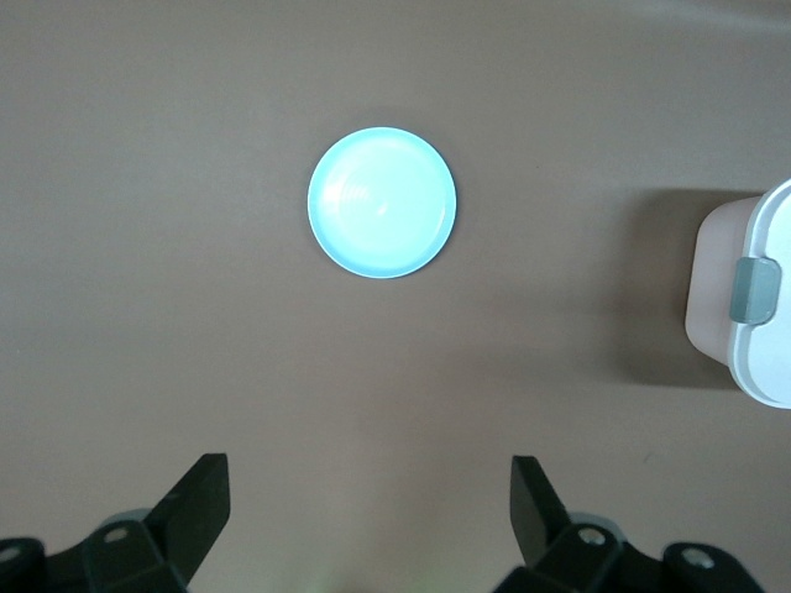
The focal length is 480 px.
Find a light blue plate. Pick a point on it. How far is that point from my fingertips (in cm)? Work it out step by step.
Where the fingertips would meet: pixel (369, 482), depth ≈ 16.4 cm
Light blue plate: pixel (380, 192), depth ≈ 60.9 cm
Forward = object depth − fingertip depth = 60.9 − 16.4 = 44.5 cm
Right of the fingertips ≈ -1.4 cm
Down from the fingertips ≈ -20.2 cm
Straight-line distance = √(forward² + right² + down²) = √(44.5² + (-1.4)² + (-20.2)²) = 48.9 cm
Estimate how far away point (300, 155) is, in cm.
60.8
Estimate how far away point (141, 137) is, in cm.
61.0
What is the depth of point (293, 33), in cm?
58.7
